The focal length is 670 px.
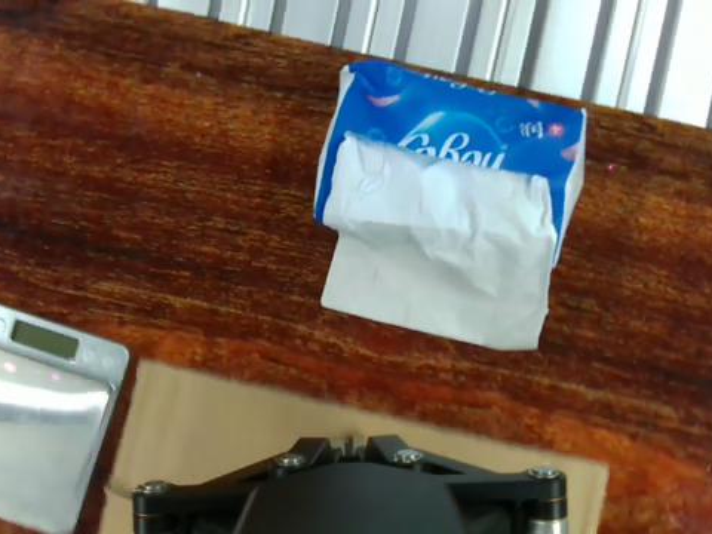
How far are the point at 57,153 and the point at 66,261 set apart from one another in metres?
0.068

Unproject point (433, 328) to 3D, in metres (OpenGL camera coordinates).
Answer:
(0.049, -0.039, -0.421)

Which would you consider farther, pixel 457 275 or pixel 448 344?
pixel 448 344

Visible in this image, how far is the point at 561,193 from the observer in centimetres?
37.7

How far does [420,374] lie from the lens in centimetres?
42.3

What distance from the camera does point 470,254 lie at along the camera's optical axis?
14.91 inches

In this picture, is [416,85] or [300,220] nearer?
[416,85]

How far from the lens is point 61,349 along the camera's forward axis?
41.4cm

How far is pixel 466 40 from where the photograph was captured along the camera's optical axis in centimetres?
42.1

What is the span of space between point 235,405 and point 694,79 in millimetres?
352

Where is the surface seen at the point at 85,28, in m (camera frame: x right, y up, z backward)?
(-0.170, 0.149, -0.424)

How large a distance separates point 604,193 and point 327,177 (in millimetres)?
176

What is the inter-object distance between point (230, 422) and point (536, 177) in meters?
0.238

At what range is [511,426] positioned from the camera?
422 millimetres

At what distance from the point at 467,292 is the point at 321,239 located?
0.097 m

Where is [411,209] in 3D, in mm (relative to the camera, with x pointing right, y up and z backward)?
(31, 32, -373)

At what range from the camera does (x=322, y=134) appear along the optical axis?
16.63 inches

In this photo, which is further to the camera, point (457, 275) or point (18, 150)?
point (18, 150)

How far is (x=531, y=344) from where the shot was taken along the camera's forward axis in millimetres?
408

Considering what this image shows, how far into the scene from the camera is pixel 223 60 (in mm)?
423

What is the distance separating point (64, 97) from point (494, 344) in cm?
31.2
